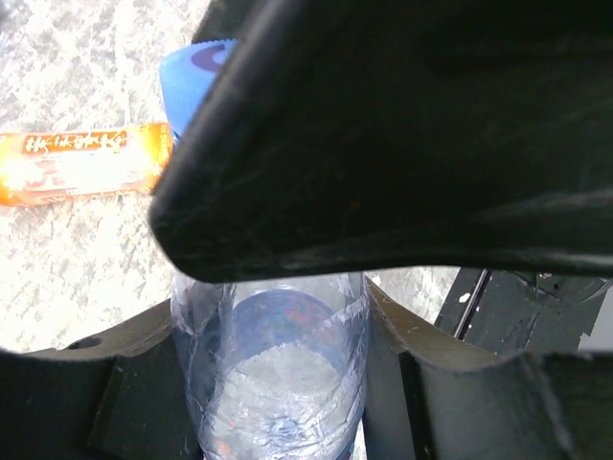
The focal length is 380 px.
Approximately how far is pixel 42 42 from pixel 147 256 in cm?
27.0

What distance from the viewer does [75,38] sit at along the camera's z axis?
411 millimetres

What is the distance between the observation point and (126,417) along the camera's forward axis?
62mm

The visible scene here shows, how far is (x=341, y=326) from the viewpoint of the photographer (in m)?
0.085

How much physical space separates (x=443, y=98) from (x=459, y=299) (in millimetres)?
397

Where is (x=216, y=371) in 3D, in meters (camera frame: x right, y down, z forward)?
(-0.019, 0.030, 0.080)

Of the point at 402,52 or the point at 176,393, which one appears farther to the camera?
the point at 176,393

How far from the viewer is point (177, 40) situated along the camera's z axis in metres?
0.426

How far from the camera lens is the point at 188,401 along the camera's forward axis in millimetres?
91

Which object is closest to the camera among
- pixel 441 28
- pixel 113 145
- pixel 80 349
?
pixel 441 28

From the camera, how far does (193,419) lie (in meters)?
0.096

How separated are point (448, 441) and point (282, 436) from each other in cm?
4.6

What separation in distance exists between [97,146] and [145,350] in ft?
1.010

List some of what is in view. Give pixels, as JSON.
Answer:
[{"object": "clear bottle", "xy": [273, 355]}]

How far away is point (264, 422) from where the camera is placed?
83 millimetres

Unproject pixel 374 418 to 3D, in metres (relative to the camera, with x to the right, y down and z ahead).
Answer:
(0.016, 0.043, 0.086)

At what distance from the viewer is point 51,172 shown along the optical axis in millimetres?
316

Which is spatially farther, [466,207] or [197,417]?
[197,417]
